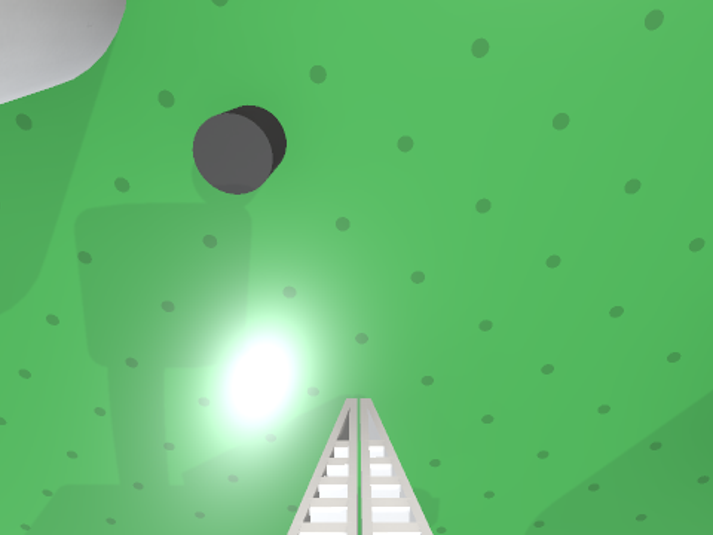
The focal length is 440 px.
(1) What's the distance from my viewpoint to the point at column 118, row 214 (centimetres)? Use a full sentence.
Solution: From the lens, the point at column 118, row 214 is about 10.1 cm away.
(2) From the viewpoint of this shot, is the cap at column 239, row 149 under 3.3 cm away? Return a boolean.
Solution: false
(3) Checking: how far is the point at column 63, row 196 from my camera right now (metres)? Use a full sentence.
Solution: From the viewpoint of this photo, the point at column 63, row 196 is 0.099 m away.
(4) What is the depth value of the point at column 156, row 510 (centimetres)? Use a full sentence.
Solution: Seen from the camera, the point at column 156, row 510 lies at a depth of 14.6 cm.
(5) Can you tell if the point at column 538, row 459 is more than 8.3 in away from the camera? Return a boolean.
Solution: false
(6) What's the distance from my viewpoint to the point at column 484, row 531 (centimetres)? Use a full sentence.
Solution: The range from the camera to the point at column 484, row 531 is 14.6 cm.
